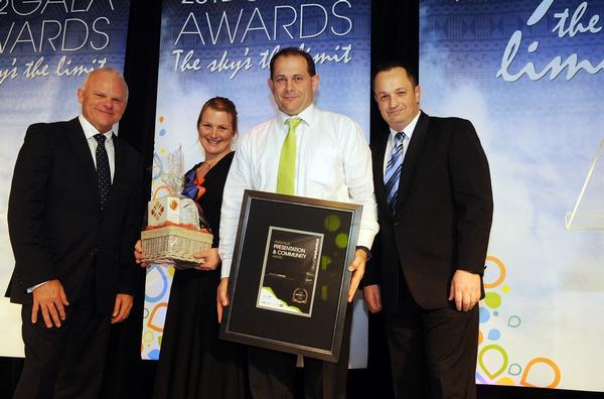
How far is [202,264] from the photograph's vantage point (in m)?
2.77

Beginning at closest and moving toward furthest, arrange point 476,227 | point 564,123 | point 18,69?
point 476,227 < point 564,123 < point 18,69

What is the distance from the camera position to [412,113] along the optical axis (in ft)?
9.30

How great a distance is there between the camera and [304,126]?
2.66 m

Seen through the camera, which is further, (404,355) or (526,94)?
(526,94)

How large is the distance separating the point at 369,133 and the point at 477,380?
169 cm

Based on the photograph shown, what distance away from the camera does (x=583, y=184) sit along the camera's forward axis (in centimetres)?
351

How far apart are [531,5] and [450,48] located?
1.94 ft

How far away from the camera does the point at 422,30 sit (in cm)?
377

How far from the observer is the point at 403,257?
264 centimetres

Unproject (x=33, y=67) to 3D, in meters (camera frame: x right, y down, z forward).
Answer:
(-2.01, -0.99, 4.26)

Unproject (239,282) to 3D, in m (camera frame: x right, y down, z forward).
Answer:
(-0.27, 0.36, 2.46)

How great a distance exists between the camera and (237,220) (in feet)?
8.73

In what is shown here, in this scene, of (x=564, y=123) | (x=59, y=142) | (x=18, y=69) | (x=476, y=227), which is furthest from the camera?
(x=18, y=69)

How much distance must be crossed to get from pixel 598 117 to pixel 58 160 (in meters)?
3.17

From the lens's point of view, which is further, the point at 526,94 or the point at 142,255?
the point at 526,94

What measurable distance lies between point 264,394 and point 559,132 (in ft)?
7.99

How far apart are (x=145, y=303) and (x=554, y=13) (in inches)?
131

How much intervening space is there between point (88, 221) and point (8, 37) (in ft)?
7.32

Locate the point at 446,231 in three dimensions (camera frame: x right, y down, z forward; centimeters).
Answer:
(67, 15, 265)

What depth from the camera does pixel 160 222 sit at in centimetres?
267

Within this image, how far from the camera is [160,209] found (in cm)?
269

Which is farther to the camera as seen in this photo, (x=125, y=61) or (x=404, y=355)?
(x=125, y=61)
